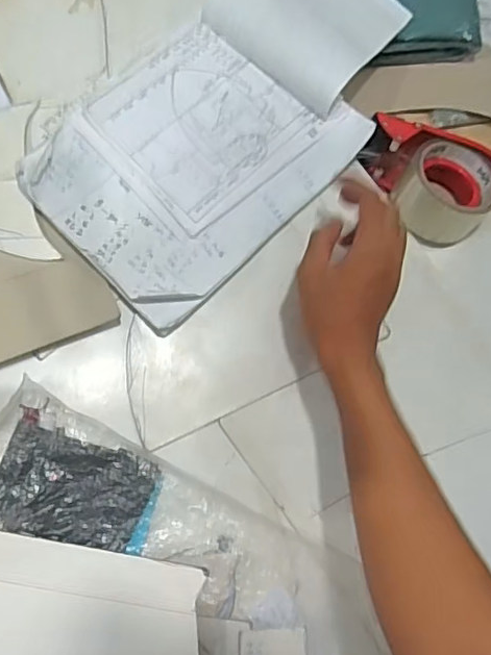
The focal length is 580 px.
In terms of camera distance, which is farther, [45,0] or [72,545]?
[45,0]

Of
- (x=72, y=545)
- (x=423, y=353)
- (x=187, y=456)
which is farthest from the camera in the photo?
(x=423, y=353)

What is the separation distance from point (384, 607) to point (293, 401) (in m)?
0.214

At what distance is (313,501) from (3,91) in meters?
0.499

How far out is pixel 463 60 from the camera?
68.0 cm

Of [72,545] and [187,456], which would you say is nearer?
[72,545]

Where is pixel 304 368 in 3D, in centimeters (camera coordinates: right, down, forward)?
(5.5, 4.2, 56.8)

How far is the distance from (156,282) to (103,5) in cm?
30.2

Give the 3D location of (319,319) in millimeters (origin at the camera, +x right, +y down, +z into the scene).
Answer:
(59, -4, 492)

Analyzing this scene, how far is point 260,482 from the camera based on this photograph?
0.545 metres

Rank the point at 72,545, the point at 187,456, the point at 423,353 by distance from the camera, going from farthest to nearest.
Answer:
the point at 423,353, the point at 187,456, the point at 72,545

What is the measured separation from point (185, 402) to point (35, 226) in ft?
0.712

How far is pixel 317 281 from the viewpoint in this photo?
1.640 ft

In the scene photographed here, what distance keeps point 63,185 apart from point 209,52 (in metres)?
0.204

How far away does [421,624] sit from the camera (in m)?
0.376

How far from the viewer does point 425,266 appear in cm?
62.6

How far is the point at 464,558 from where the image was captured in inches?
15.21

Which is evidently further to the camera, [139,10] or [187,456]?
[139,10]

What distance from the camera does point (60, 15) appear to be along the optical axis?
611 millimetres

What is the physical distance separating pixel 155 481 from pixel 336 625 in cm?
21.7

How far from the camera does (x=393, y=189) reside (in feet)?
2.085

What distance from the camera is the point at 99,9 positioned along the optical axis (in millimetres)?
621

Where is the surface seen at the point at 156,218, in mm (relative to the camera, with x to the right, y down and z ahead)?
(-85, -100, 557)
